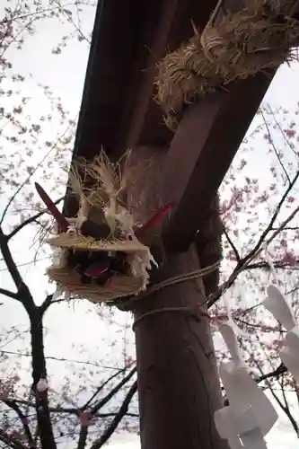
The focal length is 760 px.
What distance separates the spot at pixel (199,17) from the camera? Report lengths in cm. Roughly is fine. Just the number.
233

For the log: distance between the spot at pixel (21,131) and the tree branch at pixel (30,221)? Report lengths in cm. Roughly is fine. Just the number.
150

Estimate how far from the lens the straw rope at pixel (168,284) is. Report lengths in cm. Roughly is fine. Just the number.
248

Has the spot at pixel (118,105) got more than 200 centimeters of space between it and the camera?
yes

